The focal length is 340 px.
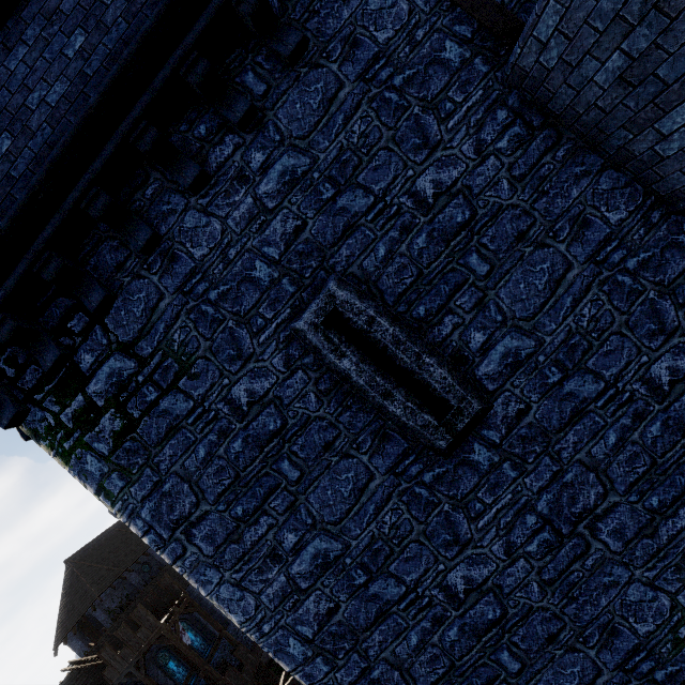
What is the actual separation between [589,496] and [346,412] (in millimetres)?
3091

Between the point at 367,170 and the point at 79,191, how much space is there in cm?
350

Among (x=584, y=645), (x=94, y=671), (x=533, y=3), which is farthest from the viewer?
(x=94, y=671)

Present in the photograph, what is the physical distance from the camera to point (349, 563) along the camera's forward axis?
4391 millimetres

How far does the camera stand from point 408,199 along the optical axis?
4223mm

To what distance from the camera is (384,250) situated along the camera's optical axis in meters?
4.26

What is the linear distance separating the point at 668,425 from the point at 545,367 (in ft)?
5.09

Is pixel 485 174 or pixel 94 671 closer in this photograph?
pixel 485 174

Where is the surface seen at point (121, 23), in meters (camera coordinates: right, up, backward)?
(-2.56, 3.70, -3.97)

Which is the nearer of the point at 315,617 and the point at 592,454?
the point at 592,454

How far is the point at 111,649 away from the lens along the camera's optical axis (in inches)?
977

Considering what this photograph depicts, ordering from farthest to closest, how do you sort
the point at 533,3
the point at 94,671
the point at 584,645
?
the point at 94,671 → the point at 584,645 → the point at 533,3

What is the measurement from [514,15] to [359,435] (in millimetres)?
5200

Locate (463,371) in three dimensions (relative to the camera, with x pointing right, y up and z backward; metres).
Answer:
(1.50, -0.36, -4.22)

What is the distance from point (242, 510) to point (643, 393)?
515 cm

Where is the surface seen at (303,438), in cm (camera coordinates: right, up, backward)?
(-50, -123, -440)

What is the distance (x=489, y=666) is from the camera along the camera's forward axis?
428 centimetres

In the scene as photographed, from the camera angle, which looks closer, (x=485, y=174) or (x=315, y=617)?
(x=485, y=174)

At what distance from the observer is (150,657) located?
28859 millimetres

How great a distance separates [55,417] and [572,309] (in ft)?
22.4

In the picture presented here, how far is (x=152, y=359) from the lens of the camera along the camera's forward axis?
454cm

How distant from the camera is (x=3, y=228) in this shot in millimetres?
4090

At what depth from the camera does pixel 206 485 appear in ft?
14.8
